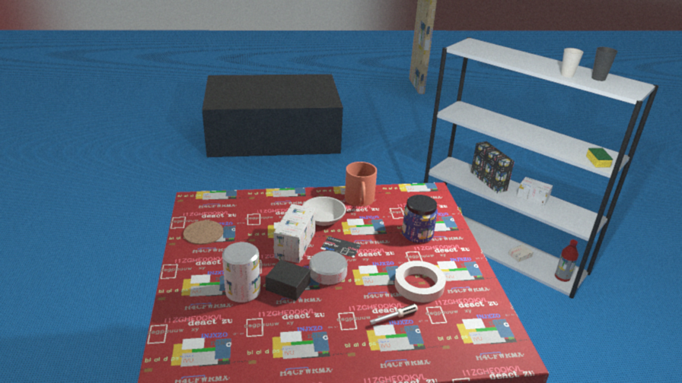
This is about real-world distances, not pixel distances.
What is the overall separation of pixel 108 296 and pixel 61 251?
427mm

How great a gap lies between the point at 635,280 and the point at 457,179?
929 millimetres

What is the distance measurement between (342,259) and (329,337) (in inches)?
8.06

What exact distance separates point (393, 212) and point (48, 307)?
1601 mm

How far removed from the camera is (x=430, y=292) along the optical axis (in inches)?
47.59

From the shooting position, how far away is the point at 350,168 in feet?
5.024

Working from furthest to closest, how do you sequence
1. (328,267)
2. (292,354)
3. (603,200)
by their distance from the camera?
(603,200) > (328,267) > (292,354)

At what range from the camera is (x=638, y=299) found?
247.8cm

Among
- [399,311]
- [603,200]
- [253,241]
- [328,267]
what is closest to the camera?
[399,311]

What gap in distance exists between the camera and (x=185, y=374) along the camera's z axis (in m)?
1.031

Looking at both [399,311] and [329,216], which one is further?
[329,216]

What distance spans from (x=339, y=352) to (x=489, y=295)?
1.228ft

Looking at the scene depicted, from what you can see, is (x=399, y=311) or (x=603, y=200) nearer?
(x=399, y=311)

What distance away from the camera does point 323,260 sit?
4.157 ft

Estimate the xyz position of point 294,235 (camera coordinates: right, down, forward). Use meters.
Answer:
(-0.105, 0.100, 1.272)

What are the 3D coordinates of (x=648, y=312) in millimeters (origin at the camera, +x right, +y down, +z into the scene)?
(1312, 518, 2411)

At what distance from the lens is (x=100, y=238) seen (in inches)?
105.82

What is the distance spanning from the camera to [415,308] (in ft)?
3.866

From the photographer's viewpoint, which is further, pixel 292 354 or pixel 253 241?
pixel 253 241

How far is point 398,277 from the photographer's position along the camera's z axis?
124.4 centimetres

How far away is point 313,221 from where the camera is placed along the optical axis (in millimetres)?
1379

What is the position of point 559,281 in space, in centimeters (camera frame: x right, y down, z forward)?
(98.0, 40.5, 253.7)

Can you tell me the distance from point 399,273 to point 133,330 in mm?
1386
